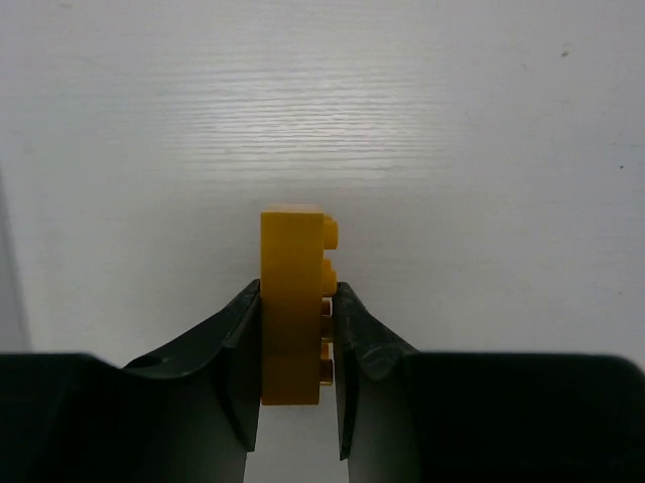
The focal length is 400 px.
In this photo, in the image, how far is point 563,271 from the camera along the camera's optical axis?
204 millimetres

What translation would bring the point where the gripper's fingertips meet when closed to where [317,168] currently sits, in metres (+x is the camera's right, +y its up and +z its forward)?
(0.007, 0.054, 0.042)

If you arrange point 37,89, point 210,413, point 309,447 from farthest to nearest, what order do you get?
1. point 309,447
2. point 37,89
3. point 210,413

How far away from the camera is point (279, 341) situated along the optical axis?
0.130m

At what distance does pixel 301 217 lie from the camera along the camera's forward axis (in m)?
0.125

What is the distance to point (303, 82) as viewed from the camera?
0.184 m

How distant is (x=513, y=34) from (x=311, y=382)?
180mm

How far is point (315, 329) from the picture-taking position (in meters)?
0.131

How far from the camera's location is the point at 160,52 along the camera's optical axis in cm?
18.0

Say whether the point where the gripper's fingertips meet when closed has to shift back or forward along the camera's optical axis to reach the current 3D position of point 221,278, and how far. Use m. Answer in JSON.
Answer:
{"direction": "forward", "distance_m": 0.050}

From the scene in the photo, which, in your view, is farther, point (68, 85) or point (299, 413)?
point (299, 413)

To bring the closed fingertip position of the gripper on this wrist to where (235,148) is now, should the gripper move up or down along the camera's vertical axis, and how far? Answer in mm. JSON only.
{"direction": "up", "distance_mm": 63}

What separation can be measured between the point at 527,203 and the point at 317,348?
0.136 meters

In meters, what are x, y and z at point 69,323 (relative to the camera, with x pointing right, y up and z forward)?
(-0.127, -0.040, 0.202)

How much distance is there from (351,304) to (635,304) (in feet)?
0.610

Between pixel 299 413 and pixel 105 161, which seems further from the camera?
pixel 299 413

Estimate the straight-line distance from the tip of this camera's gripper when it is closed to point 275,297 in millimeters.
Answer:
23

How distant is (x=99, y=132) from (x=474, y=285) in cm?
20.0

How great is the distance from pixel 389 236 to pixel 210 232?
3.51 inches

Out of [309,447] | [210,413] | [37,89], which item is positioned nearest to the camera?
[210,413]

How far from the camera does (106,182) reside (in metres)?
0.190

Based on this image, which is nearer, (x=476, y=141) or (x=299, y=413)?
(x=476, y=141)

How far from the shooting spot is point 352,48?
0.598ft

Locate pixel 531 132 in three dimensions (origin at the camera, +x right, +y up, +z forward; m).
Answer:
(0.106, 0.055, 0.191)

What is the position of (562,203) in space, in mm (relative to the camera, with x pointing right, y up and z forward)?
(125, 21, 198)

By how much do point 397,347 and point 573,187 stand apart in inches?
6.57

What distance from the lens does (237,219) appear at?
0.195 m
